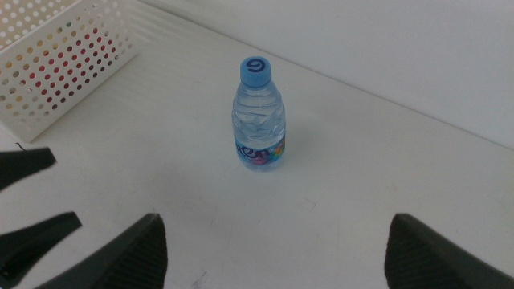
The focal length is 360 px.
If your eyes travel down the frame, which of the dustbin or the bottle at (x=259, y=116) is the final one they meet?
The bottle.
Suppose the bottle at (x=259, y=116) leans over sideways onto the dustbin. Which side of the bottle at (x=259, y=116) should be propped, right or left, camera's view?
Left.
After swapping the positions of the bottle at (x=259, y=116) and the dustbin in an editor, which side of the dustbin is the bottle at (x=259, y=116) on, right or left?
Left.
